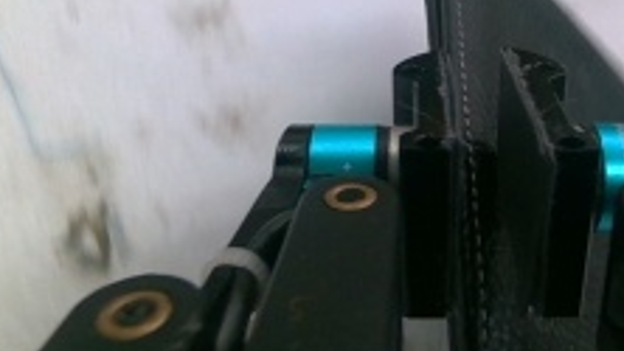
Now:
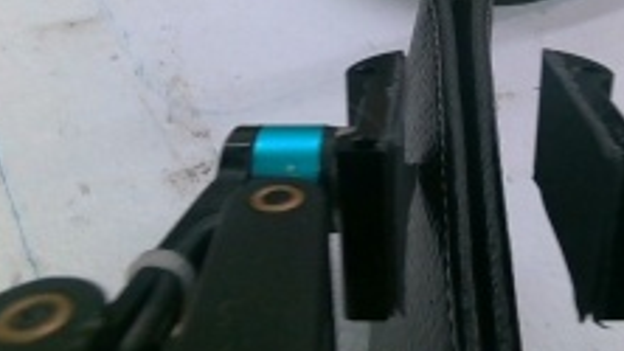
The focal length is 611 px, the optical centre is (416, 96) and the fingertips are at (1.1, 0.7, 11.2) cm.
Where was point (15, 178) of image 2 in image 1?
out of view
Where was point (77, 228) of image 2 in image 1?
[63, 53]
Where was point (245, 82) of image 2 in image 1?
out of view
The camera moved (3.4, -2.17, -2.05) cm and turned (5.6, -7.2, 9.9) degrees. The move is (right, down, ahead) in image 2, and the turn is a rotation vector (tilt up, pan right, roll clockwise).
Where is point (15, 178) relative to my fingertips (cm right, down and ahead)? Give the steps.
In image 1: out of view, so can't triangulate
Depth ≈ 19.3 cm
Right of the camera = (x - centre x) × depth / focal length = (15 - 416) × 19.3 / 611 = -12.7 cm
Down from the camera = (y - centre y) × depth / focal length = (178 - 96) × 19.3 / 611 = 2.6 cm
Offset = (right, down, depth) - fingertips = (-12.7, 2.6, 19.3) - (1.1, 0.7, 11.2) = (-13.8, 1.9, 8.1) cm
Between the fingers? no
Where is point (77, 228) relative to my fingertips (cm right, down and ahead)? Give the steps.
In image 1: (63, 53)
Lens distortion: small
With the camera's turn undone = (63, 53) rotated by (-5.6, 7.2, -9.9) degrees = (161, 165)
Disparity in x = 161 - 77 = 84 px
Pixels from centre = 161 - 416 = -255 px
Depth = (focal length × move right - pixels from centre × move ahead) / disparity = (611 × 3.4 - (-255) × (-2.05)) / 84 = (2077.4 - 522.75) / 84 = 1554.65 / 84 = 18.5 cm
Right of the camera = (x - centre x) × depth / focal length = (77 - 416) × 18.5 / 611 = -10.3 cm
Down from the camera = (y - centre y) × depth / focal length = (228 - 96) × 18.5 / 611 = 4.0 cm
Offset = (right, down, depth) - fingertips = (-10.3, 4.0, 18.5) - (1.1, 0.7, 11.2) = (-11.4, 3.3, 7.3) cm
Between the fingers? no
